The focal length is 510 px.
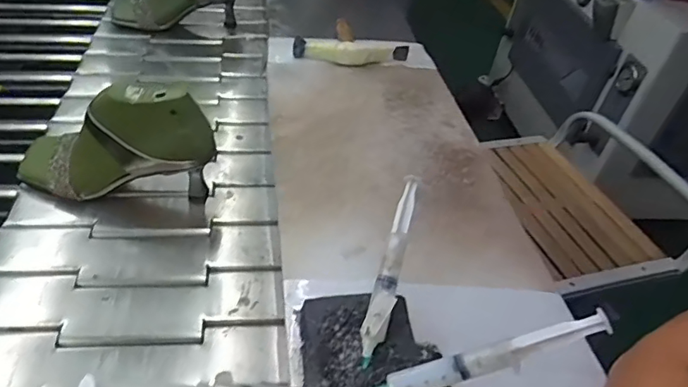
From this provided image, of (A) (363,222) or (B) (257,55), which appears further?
(B) (257,55)

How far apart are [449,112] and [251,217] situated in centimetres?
29.5

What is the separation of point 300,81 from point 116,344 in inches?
15.95

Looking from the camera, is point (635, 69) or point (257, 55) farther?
point (635, 69)

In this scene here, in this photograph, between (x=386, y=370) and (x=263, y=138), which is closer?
(x=386, y=370)

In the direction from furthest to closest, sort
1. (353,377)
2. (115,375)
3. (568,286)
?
1. (568,286)
2. (115,375)
3. (353,377)

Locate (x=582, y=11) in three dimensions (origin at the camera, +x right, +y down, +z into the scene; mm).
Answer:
(689, -531, 1533)

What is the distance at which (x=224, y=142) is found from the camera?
0.67 meters

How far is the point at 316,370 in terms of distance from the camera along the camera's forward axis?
35.2cm

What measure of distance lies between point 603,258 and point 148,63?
2.729 feet

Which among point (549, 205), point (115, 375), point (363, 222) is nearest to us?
point (115, 375)

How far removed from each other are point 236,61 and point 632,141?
29.39 inches

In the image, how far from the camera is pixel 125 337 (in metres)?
0.45

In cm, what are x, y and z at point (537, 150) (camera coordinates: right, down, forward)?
(41.0, -9.4, 112.5)

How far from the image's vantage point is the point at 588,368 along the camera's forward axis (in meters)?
0.43

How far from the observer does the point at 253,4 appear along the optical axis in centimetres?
99.9

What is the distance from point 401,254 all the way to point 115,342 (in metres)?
0.27

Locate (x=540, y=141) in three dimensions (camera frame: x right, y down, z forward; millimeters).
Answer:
(428, -115, 1155)

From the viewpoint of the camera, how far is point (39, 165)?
562mm

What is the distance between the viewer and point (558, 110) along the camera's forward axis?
161.7cm

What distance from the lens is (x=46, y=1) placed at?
3.047 feet

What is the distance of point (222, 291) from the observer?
494 millimetres
